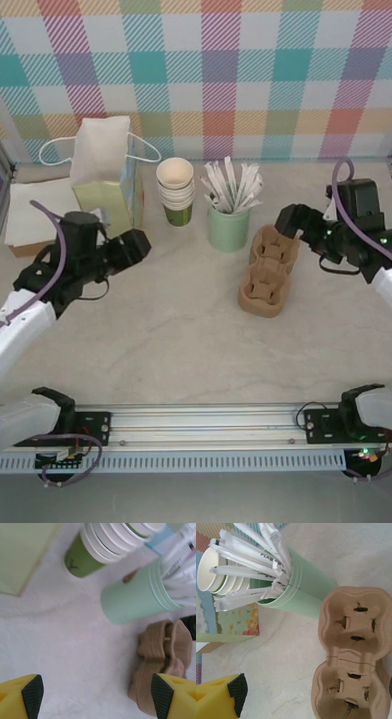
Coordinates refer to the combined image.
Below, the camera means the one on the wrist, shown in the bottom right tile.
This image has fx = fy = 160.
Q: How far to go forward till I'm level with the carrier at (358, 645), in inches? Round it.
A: The carrier at (358, 645) lies ahead of the gripper tips, along the gripper axis, by 5 in.
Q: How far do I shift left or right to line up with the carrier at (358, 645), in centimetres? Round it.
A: The side-to-side move that centers the gripper on the carrier at (358, 645) is 6 cm to the right.
